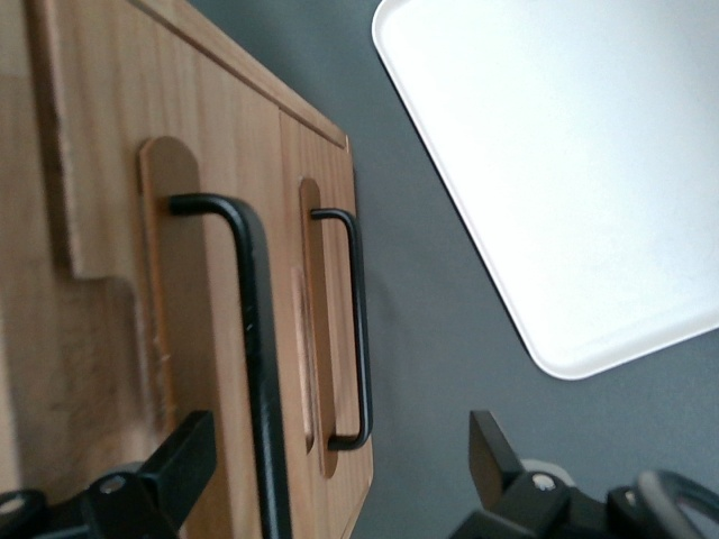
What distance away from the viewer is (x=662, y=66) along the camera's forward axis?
34.7cm

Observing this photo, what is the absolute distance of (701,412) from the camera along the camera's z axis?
0.361 meters

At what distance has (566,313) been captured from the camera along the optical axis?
1.247 ft

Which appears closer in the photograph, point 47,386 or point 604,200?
point 47,386

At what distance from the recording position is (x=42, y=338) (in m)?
0.111

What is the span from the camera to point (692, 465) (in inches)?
14.40

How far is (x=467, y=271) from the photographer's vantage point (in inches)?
15.71

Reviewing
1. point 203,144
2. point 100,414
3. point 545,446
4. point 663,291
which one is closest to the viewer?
point 100,414

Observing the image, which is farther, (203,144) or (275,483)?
(203,144)

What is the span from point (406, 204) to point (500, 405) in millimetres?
208

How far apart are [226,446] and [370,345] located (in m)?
0.258

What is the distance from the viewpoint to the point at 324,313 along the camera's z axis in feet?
0.998

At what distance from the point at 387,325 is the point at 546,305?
0.147 meters

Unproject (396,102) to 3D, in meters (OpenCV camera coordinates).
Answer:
(0.029, -0.156, 0.402)

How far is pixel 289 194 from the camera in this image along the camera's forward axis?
10.66 inches

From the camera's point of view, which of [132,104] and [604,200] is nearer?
[132,104]

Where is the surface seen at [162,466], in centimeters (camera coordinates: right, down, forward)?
(-5.0, 4.9, 10.7)

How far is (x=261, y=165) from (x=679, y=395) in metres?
0.384

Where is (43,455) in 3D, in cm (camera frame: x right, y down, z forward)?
(-8.2, 4.7, 10.9)

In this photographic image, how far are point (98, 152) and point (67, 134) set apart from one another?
1.0cm

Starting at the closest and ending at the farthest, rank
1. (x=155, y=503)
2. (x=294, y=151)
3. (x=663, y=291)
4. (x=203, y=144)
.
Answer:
1. (x=155, y=503)
2. (x=203, y=144)
3. (x=294, y=151)
4. (x=663, y=291)

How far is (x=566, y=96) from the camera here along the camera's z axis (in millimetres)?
366

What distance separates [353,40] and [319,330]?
282 mm
